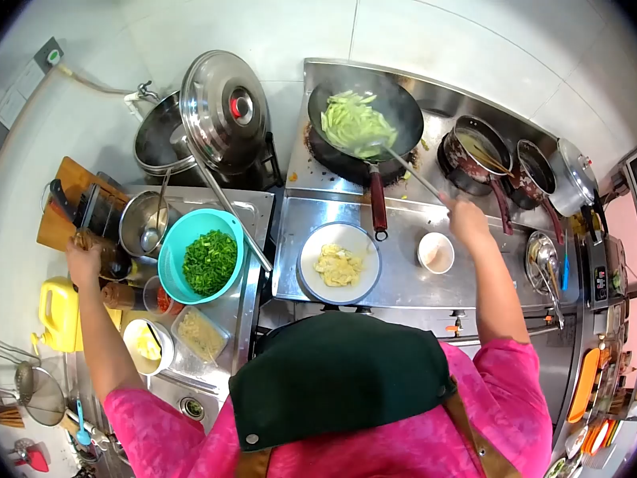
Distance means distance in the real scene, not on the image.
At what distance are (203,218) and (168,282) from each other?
196 millimetres

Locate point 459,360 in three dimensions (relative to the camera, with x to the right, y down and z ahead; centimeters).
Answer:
(17.6, 15.1, 24.1)

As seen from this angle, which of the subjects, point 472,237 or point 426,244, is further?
point 426,244

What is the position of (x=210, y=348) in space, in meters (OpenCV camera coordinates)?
(-0.261, 0.263, 0.508)

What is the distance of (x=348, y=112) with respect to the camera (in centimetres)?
69.5

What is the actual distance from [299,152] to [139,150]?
64.5cm

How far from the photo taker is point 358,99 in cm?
70.1

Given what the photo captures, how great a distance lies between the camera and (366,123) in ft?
2.308

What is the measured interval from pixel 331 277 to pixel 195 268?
0.345 meters

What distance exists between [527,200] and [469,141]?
0.355 m

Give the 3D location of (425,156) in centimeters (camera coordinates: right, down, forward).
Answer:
(35.2, -27.5, 72.3)

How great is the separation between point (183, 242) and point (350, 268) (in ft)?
1.460

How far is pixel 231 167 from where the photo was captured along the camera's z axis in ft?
2.695

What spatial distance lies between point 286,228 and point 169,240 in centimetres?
31.8

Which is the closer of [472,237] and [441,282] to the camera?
[472,237]

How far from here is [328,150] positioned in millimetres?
604

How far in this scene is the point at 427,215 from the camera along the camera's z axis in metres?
0.705

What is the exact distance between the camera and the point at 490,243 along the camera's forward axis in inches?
12.82

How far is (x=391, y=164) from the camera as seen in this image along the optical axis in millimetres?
634

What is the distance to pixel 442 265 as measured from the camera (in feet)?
2.073
